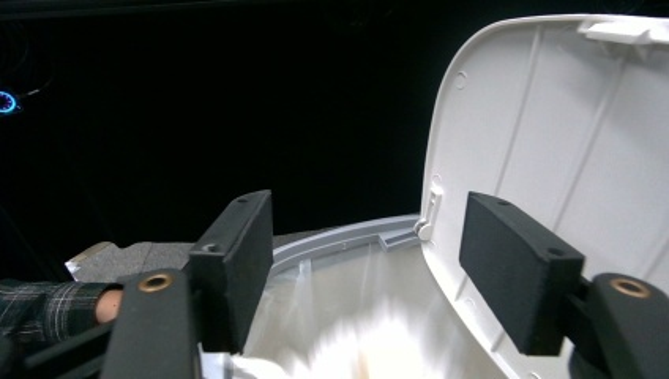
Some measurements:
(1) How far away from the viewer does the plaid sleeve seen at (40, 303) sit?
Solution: 14.7 inches
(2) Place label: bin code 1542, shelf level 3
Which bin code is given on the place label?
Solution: Bin code 1542
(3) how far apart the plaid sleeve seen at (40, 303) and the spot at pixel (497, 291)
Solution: 18.5 inches
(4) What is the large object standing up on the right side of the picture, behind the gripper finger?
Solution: It is an open white plastic lid.
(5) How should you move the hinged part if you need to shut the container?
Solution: Push it gently around its hinge until it closes, without forcing it and with your fingers clear of the rim.
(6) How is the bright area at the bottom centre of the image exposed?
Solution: Overexposed and washed out.
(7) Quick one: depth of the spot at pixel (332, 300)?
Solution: 9.0 inches
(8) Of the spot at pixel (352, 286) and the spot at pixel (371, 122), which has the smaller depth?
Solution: the spot at pixel (352, 286)
